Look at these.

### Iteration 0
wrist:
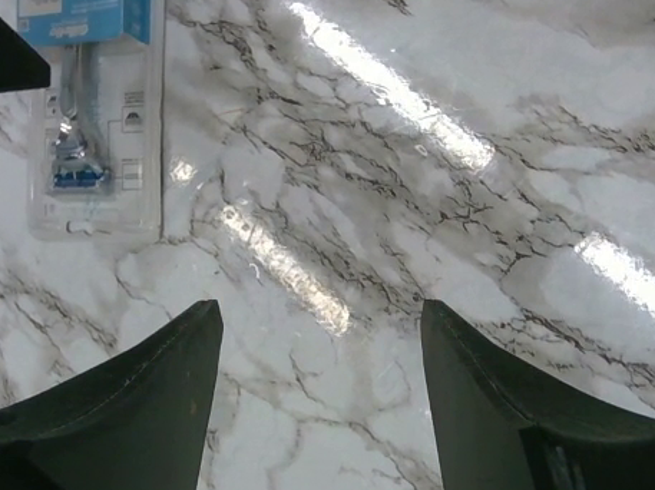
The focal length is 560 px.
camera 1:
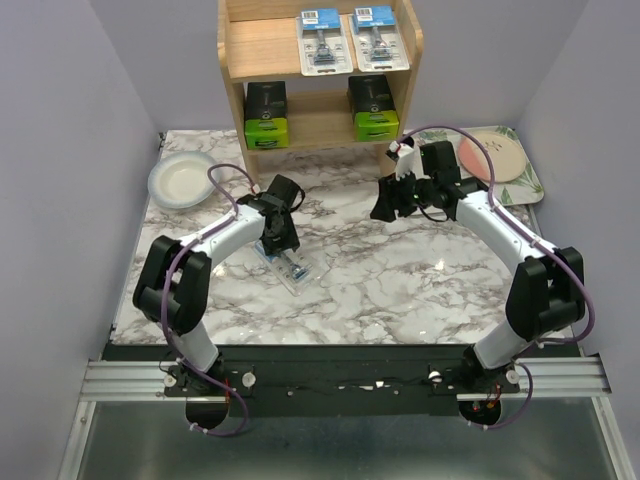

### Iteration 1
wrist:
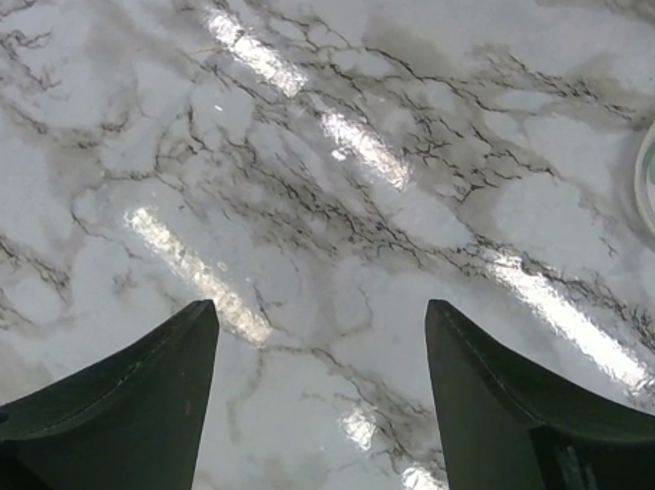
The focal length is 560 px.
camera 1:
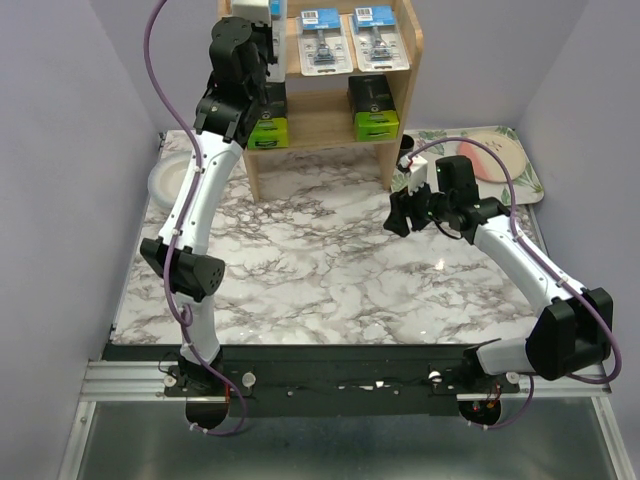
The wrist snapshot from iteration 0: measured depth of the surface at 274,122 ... 0.314 metres
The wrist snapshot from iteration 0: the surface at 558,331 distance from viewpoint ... 0.267 metres
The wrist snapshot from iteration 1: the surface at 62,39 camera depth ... 0.351 metres
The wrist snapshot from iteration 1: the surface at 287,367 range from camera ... 0.319 metres
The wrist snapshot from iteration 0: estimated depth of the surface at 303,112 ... 0.308 metres
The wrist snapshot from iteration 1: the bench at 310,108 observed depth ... 0.320 metres
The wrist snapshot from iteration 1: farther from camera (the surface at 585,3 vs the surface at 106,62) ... the surface at 106,62
